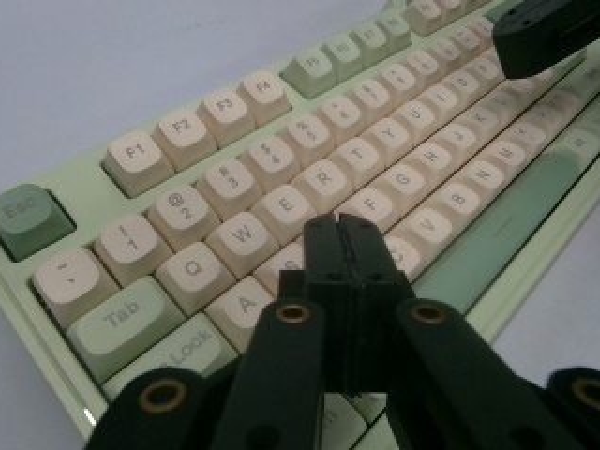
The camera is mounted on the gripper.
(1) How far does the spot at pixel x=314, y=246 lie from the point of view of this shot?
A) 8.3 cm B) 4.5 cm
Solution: A
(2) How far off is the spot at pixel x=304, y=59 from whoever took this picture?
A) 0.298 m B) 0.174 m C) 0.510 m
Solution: B
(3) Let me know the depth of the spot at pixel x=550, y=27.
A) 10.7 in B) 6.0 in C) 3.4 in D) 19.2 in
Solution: B
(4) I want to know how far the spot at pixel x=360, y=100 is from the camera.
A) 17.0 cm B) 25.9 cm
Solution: A
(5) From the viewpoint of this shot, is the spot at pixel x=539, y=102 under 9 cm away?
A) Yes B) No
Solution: B
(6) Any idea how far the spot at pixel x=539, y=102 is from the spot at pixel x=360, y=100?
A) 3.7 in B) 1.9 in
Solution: A
